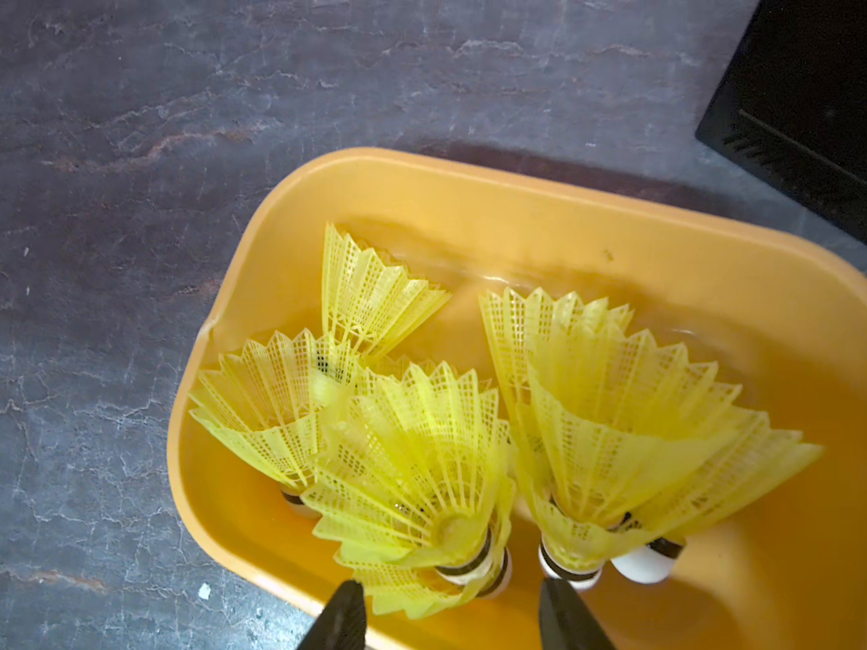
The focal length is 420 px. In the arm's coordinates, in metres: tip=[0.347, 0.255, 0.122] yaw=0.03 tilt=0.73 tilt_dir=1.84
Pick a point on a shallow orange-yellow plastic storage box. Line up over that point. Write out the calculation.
Shallow orange-yellow plastic storage box: at (756, 644)
Spot straight below the gripper: (481, 567)
Offset right in the picture ≈ 0.094 m
Offset up in the picture ≈ -0.027 m
Picture right, in the arm's axes = (cos(yaw), sin(yaw)) = (cos(0.03), sin(0.03)) = (1.000, 0.030)
Picture up, in the arm's axes = (-sin(yaw), cos(yaw)) = (-0.030, 1.000)
Move = offset right · picture right + offset up · picture up = 0.094 · (1.000, 0.030) + (-0.027) · (-0.030, 1.000) = (0.095, -0.024) m
Goal = tip + move = (0.347, 0.255) + (0.095, -0.024) = (0.442, 0.231) m
Length of the move = √(0.095² + (-0.024)²) = 0.098 m
Lined up to begin with (within 0.02 m)? 0.098 ≥ 0.02, so no
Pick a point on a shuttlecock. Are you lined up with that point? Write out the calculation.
Shuttlecock: at (377, 303)
Spot straight below the gripper: (481, 567)
Offset right in the picture ≈ -0.046 m
Offset up in the picture ≈ 0.094 m
Picture right, in the arm's axes = (cos(yaw), sin(yaw)) = (cos(0.03), sin(0.03)) = (1.000, 0.030)
Picture up, in the arm's axes = (-sin(yaw), cos(yaw)) = (-0.030, 1.000)
Move = offset right · picture right + offset up · picture up = -0.046 · (1.000, 0.030) + 0.094 · (-0.030, 1.000) = (-0.049, 0.093) m
Goal = tip + move = (0.347, 0.255) + (-0.049, 0.093) = (0.298, 0.348) m
Length of the move = √((-0.049)² + 0.093²) = 0.105 m
Lined up (within 0.02 m)? 0.105 ≥ 0.02, so no
